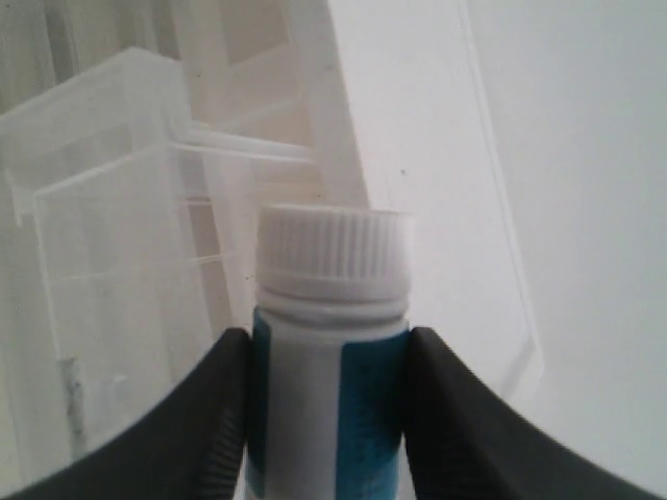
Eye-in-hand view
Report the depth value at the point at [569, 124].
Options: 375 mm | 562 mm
375 mm
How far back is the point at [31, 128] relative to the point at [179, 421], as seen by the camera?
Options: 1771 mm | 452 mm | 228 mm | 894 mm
228 mm
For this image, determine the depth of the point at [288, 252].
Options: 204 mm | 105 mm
105 mm
